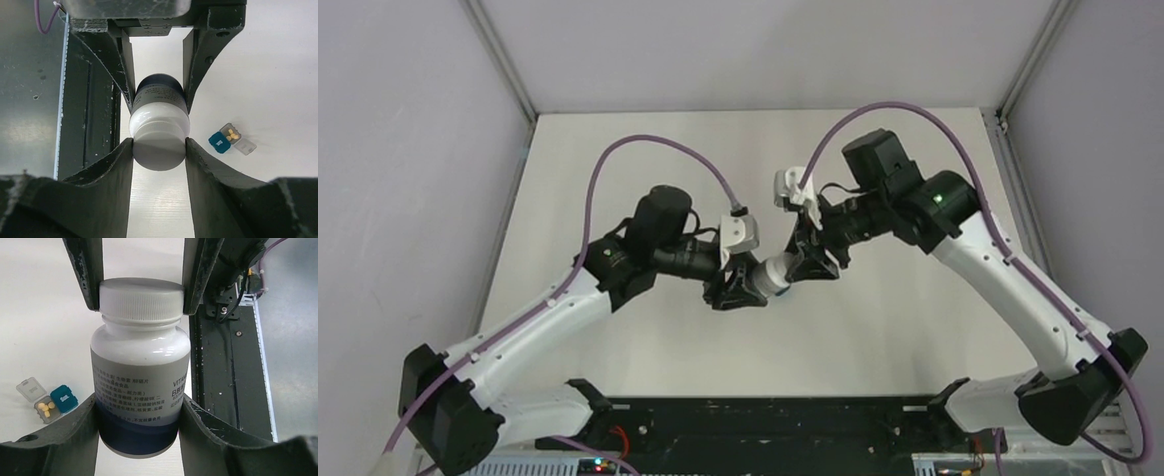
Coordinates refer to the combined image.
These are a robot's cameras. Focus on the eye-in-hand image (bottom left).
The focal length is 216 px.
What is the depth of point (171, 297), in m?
0.084
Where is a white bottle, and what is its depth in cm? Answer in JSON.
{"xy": [139, 376], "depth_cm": 9.1}
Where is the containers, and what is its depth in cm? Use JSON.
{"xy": [48, 400], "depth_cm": 33.6}
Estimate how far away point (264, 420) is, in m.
0.373
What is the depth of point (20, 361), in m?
0.362
